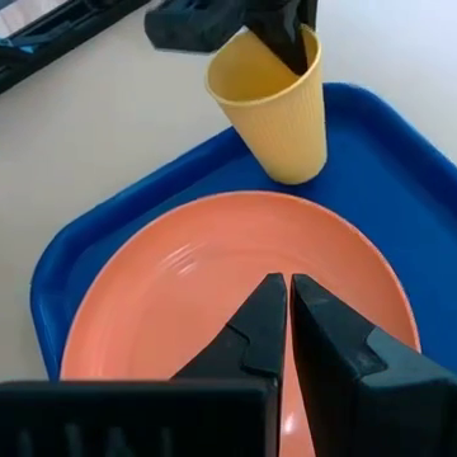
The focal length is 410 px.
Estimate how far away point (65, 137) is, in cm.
48.9
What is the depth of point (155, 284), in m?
0.34
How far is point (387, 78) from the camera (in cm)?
41.5
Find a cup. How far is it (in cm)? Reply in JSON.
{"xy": [277, 107], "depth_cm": 27.8}
